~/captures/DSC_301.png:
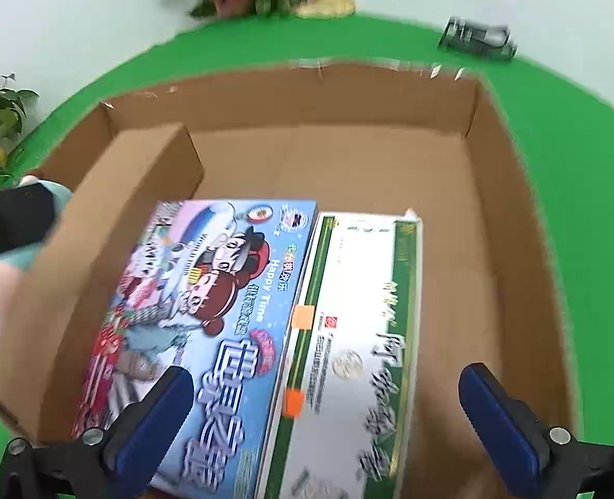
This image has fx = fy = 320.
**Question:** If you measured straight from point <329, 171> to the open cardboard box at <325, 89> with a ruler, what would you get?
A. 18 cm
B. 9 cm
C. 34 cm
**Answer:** B

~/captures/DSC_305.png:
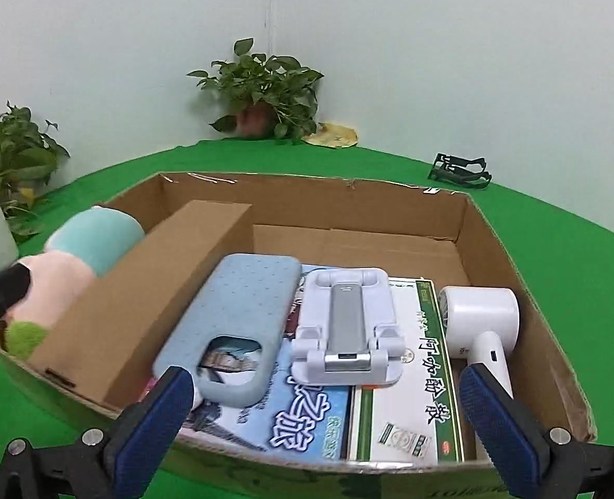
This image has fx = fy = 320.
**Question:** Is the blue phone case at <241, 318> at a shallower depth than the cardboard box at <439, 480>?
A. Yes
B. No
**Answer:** B

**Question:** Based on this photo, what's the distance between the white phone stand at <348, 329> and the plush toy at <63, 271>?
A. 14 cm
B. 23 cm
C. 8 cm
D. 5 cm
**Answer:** B

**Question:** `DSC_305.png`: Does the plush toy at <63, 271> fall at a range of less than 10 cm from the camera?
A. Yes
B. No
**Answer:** B

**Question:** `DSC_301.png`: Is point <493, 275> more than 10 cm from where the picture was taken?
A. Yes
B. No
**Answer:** A

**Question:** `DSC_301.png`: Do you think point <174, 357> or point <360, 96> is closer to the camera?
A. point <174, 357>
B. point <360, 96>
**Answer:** A

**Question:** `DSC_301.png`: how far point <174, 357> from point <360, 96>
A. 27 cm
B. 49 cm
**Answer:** A

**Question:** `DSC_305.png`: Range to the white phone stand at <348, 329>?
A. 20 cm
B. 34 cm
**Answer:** A

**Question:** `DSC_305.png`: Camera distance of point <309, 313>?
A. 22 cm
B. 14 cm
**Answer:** A

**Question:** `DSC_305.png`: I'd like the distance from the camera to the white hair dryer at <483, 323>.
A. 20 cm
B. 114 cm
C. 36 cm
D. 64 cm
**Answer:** A

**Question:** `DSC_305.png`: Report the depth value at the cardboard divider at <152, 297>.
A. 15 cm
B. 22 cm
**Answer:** B

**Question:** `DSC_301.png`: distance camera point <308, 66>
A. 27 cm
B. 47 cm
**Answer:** A

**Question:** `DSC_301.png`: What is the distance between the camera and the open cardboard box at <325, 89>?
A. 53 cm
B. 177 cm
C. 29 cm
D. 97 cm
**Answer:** C

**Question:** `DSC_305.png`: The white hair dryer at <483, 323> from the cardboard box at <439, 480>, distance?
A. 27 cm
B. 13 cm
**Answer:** B

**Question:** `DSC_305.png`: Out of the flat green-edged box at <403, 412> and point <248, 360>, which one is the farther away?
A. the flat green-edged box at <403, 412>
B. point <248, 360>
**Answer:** B

